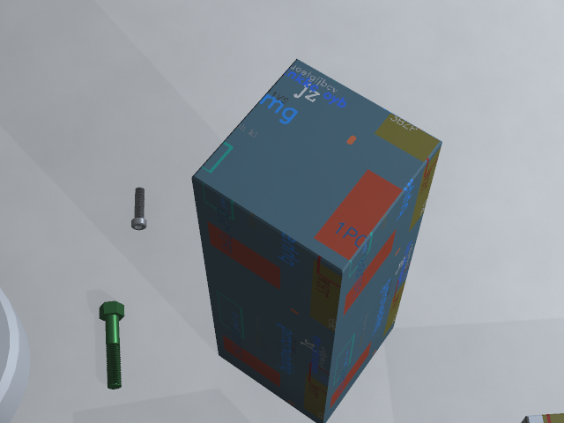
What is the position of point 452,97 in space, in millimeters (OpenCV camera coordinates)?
(112, -75, 647)

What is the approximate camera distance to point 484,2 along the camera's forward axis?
687mm

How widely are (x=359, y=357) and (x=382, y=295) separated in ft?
0.19

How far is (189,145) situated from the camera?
24.75 inches

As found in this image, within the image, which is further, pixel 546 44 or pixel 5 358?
pixel 546 44

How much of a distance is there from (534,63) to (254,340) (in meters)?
0.29

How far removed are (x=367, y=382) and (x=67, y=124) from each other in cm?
25.4

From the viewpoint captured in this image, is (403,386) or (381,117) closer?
(381,117)

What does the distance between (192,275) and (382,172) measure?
0.22 m

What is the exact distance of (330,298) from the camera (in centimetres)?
39.3

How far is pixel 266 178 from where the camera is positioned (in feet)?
1.27

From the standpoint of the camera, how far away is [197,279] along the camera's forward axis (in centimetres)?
58.3

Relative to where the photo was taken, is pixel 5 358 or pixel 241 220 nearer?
pixel 241 220

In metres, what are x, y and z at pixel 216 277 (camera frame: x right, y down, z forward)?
(-0.031, 0.031, 0.460)

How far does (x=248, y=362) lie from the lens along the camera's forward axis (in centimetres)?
53.3

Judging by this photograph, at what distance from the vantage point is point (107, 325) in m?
0.56

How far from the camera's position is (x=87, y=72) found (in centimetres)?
65.7

